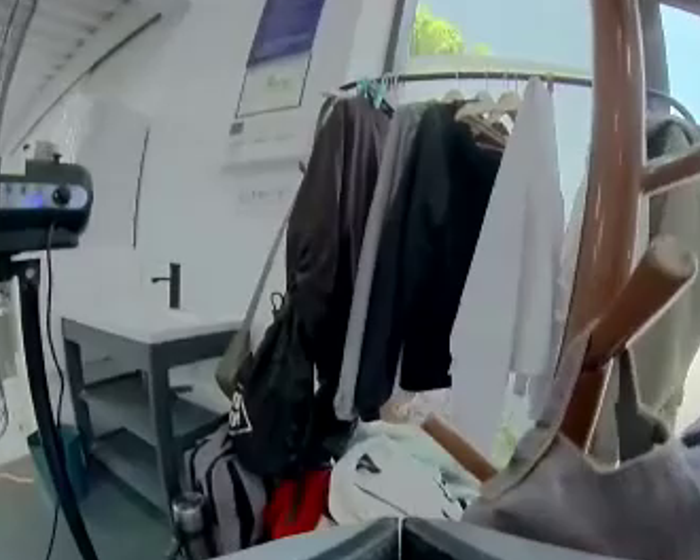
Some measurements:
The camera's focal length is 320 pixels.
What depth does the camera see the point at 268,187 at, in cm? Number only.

111

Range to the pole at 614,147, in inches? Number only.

6

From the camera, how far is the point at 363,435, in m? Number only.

0.92

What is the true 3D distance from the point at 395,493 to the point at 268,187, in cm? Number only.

102

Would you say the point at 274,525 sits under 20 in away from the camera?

no

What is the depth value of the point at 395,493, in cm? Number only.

68

